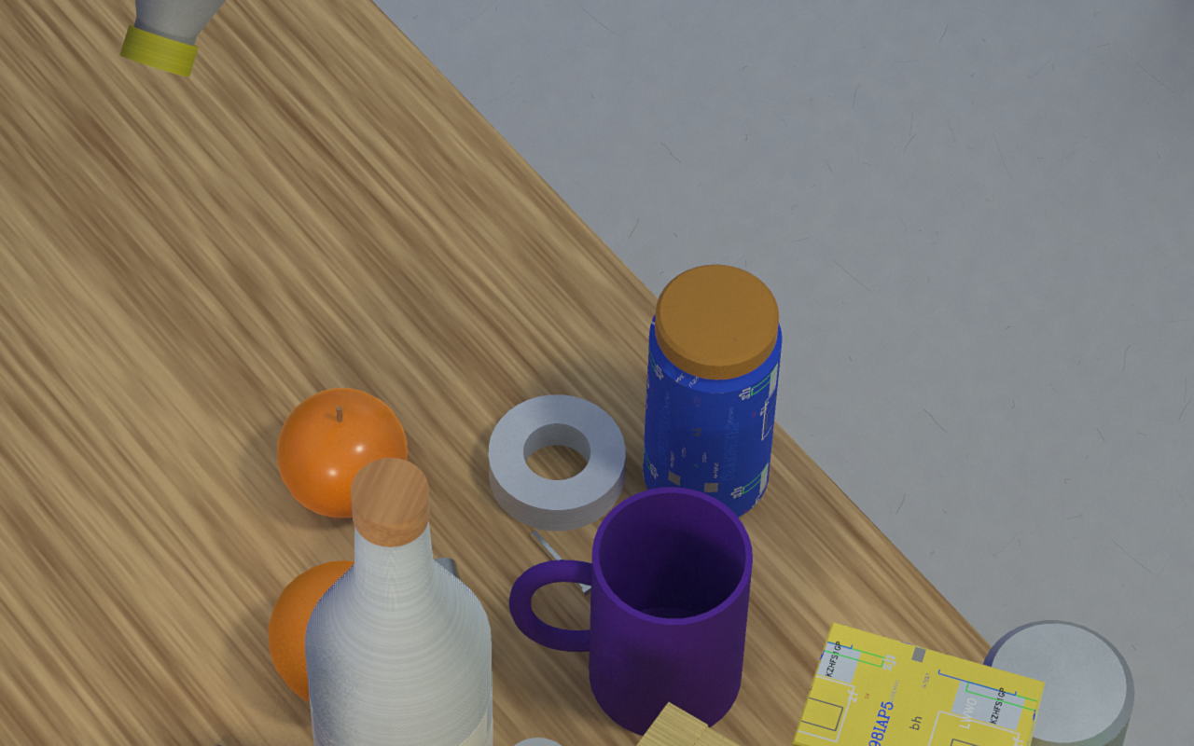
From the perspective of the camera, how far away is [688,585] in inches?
69.80

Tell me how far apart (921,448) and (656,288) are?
22.9 cm

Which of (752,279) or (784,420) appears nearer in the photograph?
(752,279)

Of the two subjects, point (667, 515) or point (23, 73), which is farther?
point (23, 73)

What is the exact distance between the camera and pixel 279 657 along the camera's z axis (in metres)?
1.733

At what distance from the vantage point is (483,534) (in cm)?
181.8

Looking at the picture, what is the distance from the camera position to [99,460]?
6.030 ft

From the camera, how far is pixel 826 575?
71.19 inches

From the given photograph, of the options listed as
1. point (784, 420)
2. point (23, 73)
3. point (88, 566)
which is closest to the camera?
point (88, 566)

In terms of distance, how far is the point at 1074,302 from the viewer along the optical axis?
2.774 metres

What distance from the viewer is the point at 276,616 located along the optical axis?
1736 millimetres

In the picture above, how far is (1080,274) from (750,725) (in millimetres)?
1087

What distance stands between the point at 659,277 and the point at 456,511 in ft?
3.186

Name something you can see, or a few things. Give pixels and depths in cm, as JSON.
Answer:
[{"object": "jar", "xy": [713, 385], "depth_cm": 172.3}, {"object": "bottle", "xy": [397, 630], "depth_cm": 152.6}]

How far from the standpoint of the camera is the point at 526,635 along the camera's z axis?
1.747 m

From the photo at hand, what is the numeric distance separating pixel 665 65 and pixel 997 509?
17.71 inches

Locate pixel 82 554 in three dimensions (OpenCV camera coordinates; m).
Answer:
(-0.241, 0.085, 1.809)

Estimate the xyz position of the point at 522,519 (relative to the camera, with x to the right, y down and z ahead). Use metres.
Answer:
(-0.035, 0.069, 1.819)
